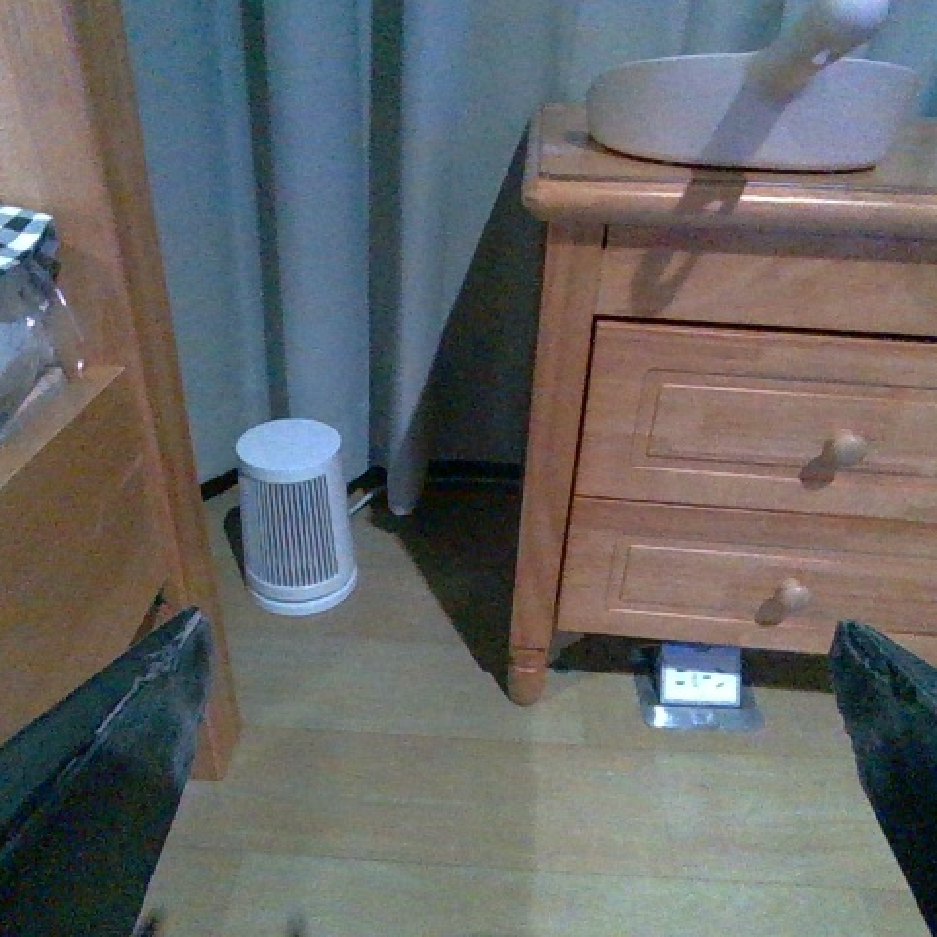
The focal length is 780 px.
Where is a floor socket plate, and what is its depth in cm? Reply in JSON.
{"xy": [699, 684], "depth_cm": 73.5}
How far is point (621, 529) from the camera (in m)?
0.623
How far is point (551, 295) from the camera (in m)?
0.528
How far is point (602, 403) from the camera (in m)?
0.566
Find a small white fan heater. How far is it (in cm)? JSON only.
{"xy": [297, 516], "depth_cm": 83.0}
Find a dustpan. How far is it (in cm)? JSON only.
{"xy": [758, 102], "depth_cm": 48.2}
